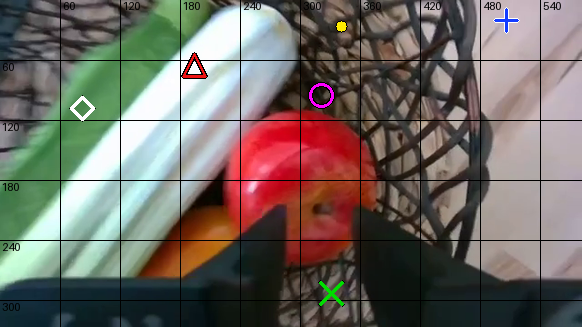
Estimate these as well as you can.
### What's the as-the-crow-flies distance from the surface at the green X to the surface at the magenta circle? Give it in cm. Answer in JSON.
{"estimate_cm": 15.4}

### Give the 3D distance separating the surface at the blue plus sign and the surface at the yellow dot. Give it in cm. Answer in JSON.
{"estimate_cm": 11.1}

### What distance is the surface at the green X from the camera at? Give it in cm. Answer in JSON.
{"estimate_cm": 23.2}

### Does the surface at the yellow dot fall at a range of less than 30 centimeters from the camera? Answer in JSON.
{"estimate": true}

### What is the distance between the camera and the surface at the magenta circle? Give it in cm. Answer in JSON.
{"estimate_cm": 21.3}

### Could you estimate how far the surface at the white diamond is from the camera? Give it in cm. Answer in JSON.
{"estimate_cm": 15.4}

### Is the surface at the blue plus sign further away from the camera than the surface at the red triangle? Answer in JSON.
{"estimate": true}

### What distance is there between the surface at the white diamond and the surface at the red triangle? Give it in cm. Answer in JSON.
{"estimate_cm": 6.4}

